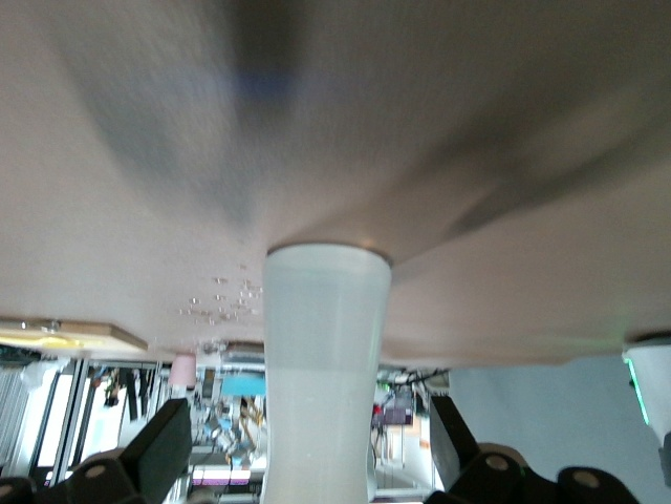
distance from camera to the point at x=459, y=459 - 11.4 cm
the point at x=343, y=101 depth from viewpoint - 9.9 cm
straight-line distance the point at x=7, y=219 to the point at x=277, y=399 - 15.1 cm
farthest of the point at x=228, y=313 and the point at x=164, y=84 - The point at x=228, y=313
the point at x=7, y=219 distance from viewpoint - 18.7 cm
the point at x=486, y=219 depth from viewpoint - 16.3 cm
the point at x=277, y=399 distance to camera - 19.3 cm
